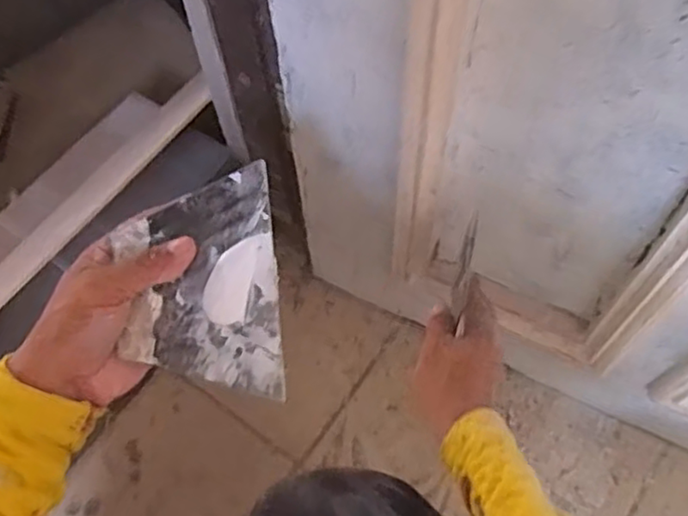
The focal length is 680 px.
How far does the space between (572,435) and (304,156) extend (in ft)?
1.360

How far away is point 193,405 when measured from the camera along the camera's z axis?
2.536ft

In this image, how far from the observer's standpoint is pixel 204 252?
41.5 centimetres

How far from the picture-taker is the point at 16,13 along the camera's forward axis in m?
1.428

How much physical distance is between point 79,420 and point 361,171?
28.9 centimetres

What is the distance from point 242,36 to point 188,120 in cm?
23.4

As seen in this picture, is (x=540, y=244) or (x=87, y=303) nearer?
(x=87, y=303)

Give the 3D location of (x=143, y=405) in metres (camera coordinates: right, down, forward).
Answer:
(-0.229, 0.168, 0.776)

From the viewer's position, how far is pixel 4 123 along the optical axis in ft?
4.237

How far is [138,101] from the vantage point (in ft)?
3.904

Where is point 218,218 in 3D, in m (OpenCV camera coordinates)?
(-0.077, -0.024, 0.417)

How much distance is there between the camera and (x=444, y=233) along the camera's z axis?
24.62 inches

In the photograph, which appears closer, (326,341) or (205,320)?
(205,320)

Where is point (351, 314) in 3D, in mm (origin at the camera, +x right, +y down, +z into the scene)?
(9, 67, 814)

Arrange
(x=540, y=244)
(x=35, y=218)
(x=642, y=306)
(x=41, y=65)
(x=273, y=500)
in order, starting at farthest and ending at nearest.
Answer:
1. (x=41, y=65)
2. (x=35, y=218)
3. (x=540, y=244)
4. (x=642, y=306)
5. (x=273, y=500)

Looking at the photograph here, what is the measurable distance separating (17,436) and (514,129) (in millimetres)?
358

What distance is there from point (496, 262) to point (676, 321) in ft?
0.525

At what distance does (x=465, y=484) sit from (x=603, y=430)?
327 mm

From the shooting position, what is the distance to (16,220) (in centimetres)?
108.2

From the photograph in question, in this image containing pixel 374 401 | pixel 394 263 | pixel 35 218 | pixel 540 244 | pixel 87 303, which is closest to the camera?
pixel 87 303

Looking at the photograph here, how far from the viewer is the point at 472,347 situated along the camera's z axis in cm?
50.2

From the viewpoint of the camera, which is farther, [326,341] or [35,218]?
[35,218]

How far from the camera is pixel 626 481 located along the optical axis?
0.699 m
